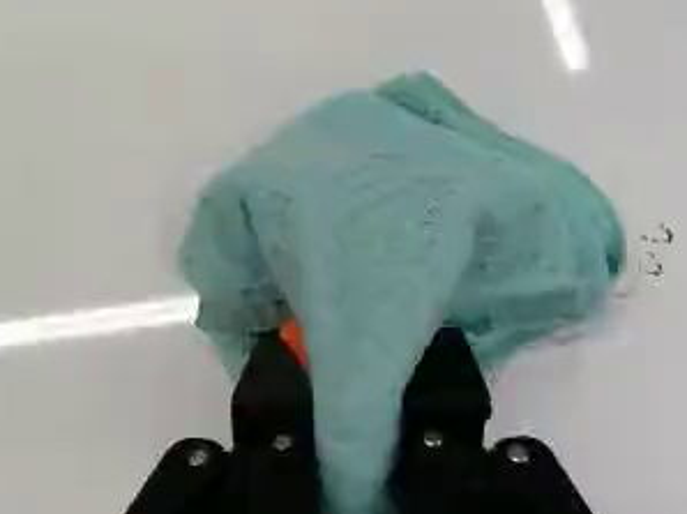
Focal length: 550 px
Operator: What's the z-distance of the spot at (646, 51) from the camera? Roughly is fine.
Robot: 0.27 meters
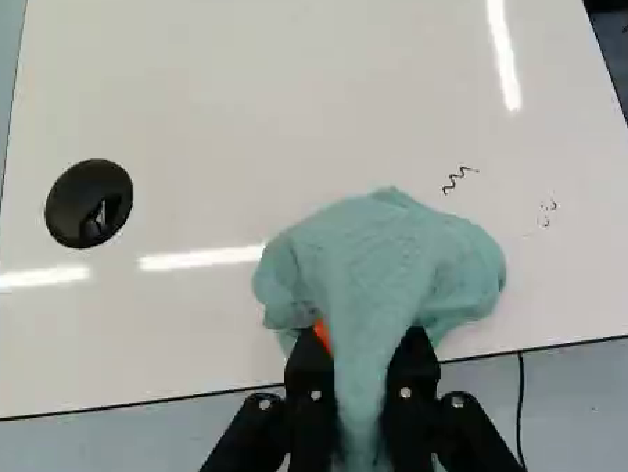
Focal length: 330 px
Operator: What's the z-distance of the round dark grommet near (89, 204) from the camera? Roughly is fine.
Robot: 0.33 meters
